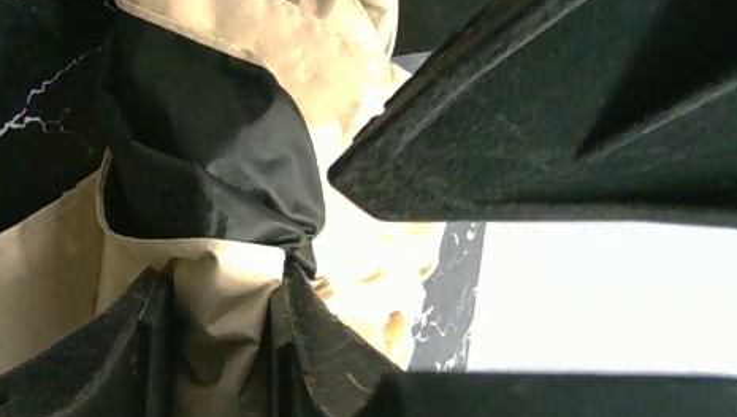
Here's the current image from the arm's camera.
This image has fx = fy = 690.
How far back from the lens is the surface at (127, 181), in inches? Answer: 4.7 in
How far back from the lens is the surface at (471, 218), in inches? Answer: 4.3 in
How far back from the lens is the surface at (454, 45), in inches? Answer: 3.7 in
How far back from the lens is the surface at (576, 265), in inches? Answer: 25.4 in
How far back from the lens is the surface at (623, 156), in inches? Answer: 3.9 in
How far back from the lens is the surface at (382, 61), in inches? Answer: 5.5 in
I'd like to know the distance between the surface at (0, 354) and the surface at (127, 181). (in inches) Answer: 1.7 in
